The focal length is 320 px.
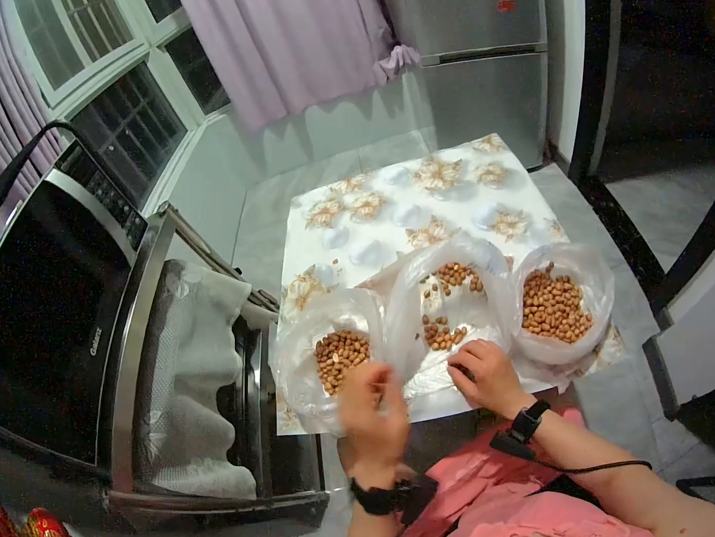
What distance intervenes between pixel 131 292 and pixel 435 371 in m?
0.532

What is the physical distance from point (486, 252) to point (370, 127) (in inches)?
59.95

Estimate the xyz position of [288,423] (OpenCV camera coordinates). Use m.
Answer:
(-0.127, 0.273, 0.505)

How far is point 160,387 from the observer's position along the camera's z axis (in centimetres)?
44.4

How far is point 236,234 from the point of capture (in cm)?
189.2

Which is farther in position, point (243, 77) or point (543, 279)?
point (243, 77)

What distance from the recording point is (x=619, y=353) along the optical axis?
0.369 m

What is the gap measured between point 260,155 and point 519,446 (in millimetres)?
1915

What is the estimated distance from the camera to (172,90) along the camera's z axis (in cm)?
141.0

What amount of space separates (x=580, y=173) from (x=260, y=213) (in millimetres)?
1808

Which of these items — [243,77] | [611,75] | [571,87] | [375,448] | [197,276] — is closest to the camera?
[375,448]

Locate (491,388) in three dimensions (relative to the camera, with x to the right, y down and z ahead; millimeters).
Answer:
(185, 171, 393)

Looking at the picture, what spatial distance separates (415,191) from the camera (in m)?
0.717

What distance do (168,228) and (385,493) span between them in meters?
0.607

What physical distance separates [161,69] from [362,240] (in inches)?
64.65

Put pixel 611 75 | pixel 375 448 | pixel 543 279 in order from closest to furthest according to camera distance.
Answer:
pixel 375 448, pixel 543 279, pixel 611 75

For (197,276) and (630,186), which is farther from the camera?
(630,186)

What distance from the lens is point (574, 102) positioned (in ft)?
3.120

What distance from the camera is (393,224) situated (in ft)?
2.232

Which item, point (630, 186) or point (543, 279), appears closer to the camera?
point (543, 279)

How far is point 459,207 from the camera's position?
2.131 ft

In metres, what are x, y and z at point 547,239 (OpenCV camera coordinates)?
(0.374, -0.058, 0.544)

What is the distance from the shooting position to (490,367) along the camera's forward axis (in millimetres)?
401
